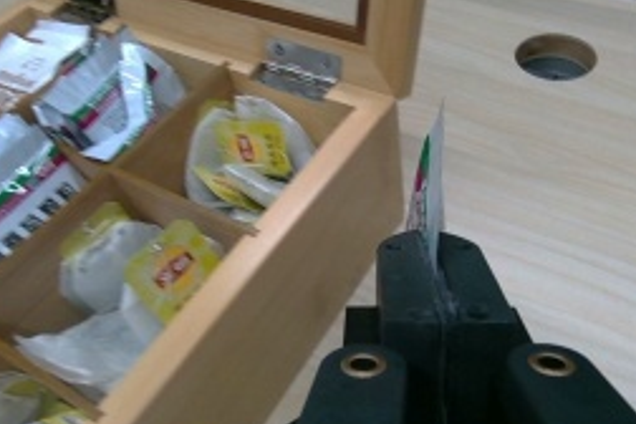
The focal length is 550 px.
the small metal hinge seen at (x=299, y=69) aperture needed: 2.0 centimetres
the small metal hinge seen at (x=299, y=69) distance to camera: 23.4 centimetres
